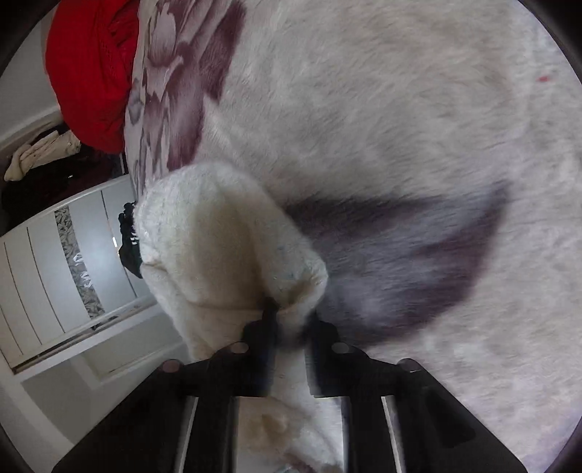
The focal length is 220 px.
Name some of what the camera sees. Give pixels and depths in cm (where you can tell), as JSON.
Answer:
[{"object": "blanket", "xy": [400, 109], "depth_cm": 6.5}, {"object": "cardigan", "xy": [218, 247]}, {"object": "red garment", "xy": [91, 73]}]

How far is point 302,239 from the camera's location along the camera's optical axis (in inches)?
4.86

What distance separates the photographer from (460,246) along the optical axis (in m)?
0.07

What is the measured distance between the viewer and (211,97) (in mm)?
148

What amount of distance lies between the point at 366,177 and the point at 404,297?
55 millimetres

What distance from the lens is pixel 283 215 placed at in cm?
12.6

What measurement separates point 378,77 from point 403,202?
1.99 inches

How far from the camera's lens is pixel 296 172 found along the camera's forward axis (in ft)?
0.37

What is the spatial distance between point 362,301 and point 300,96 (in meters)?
0.11

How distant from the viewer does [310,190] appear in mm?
111

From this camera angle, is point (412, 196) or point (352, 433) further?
point (412, 196)

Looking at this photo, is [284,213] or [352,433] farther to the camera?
[284,213]

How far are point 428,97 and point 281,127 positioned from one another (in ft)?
0.25

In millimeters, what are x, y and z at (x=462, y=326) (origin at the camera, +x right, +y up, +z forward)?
(70, -34, 72)

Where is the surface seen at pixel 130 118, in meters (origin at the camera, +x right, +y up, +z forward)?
(-0.523, 0.402, 0.486)

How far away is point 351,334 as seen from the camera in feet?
0.41

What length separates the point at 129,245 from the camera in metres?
0.78

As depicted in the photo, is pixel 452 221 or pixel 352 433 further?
pixel 452 221
